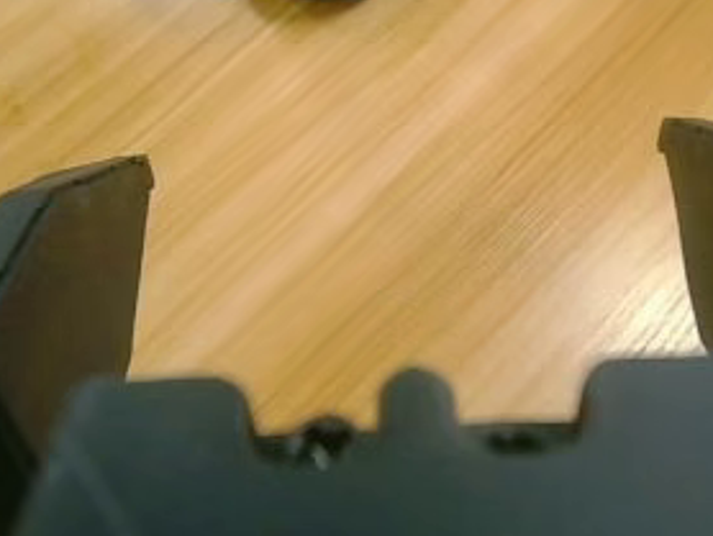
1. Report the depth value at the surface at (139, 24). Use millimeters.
345 millimeters.
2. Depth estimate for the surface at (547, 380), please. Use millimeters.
283 millimeters.
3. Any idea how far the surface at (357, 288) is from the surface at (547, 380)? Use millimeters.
80 millimeters.
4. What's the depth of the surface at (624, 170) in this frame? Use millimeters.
307 millimeters.
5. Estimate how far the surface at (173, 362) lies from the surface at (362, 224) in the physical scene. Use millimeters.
90 millimeters.
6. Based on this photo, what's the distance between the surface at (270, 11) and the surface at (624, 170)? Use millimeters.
172 millimeters.
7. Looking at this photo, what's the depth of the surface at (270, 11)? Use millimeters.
343 millimeters.
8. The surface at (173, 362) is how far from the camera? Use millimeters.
296 millimeters.
